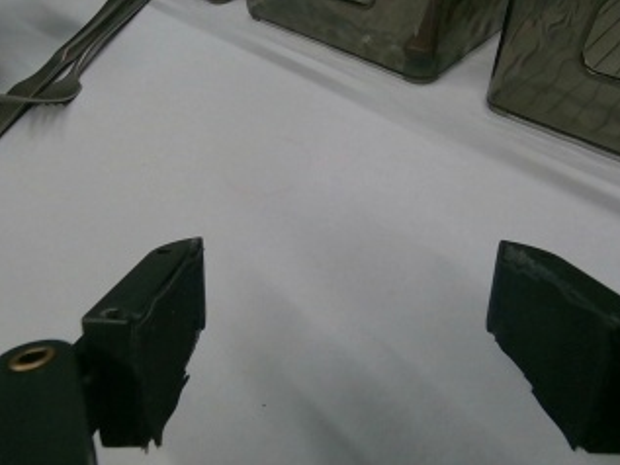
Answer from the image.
### Can you tell how far the spot at (177, 294) is from the camera? [cm]
Approx. 7.8 centimeters.

### Can you tell how far the spot at (472, 71) is from the camera? [cm]
Approx. 22.4 centimeters.

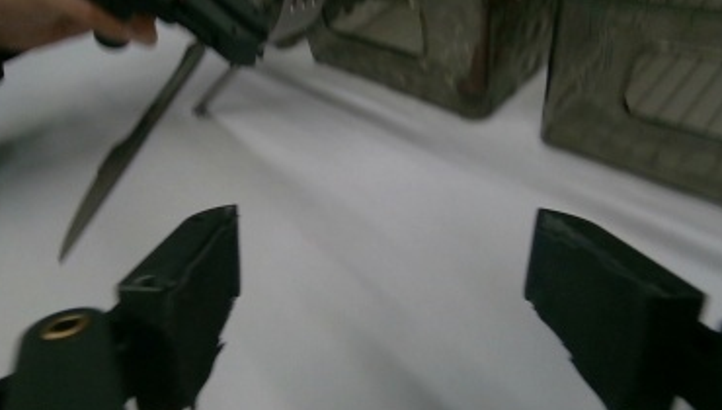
### Can you tell how far the spot at (451, 405) is from the camera? [cm]
Approx. 14.4 centimeters.

### Can you tell how far the spot at (617, 47) is from the camera? [cm]
Approx. 16.2 centimeters.

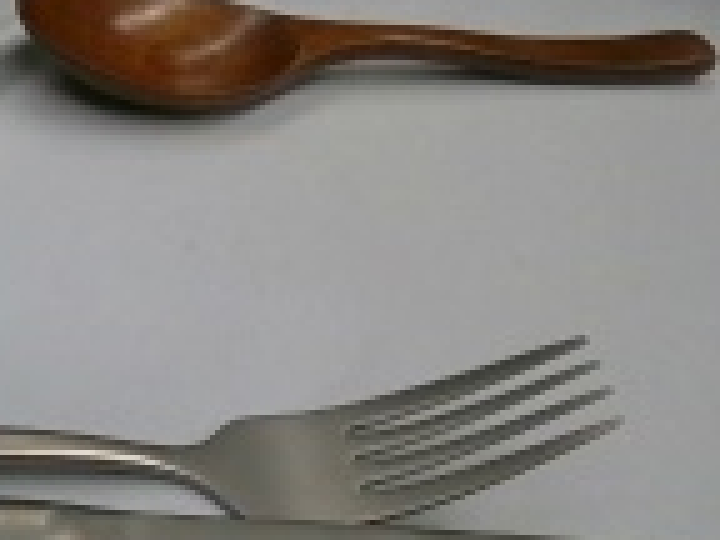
### Can you tell how far the spot at (57, 67) is from the camera? [cm]
Approx. 24.8 centimeters.

### Can you tell how far the spot at (37, 422) is from the camera? [cm]
Approx. 17.4 centimeters.

